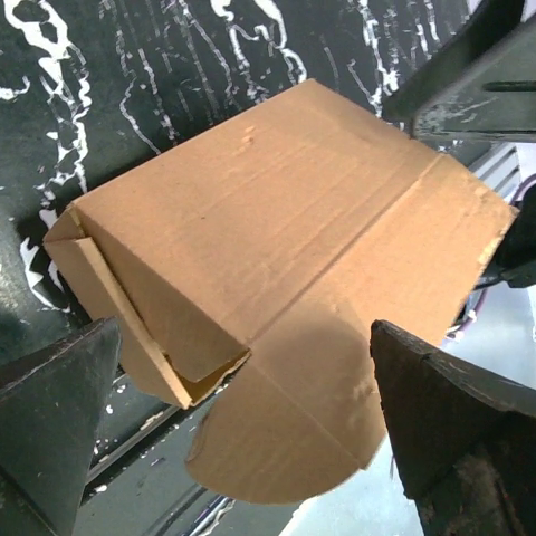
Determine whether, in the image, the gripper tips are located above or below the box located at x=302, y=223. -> below
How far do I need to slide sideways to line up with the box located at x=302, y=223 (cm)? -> right: 2.4 centimeters
